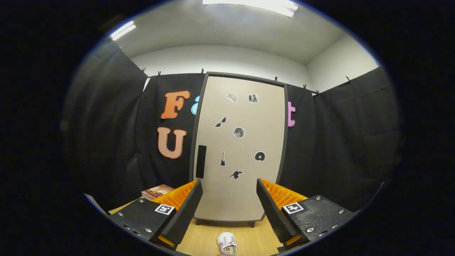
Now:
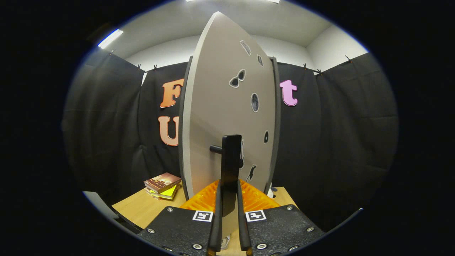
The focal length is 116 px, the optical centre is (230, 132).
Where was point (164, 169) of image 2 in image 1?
[160, 180]
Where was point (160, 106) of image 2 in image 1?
[161, 116]
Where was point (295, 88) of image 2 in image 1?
[293, 109]
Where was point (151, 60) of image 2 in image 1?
[155, 65]
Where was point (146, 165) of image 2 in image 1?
[141, 174]
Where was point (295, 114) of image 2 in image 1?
[292, 135]
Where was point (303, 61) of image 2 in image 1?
[302, 81]
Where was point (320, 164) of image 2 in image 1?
[312, 180]
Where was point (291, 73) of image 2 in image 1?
[291, 94]
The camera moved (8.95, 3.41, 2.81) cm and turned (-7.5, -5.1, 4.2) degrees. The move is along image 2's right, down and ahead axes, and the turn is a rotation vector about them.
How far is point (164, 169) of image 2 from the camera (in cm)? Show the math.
Match in image 1: (160, 180)
Lens distortion: too large to triangulate
Depth ≈ 94.2 cm
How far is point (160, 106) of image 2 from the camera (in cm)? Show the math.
Match in image 1: (161, 116)
Lens distortion: too large to triangulate
Depth ≈ 94.3 cm
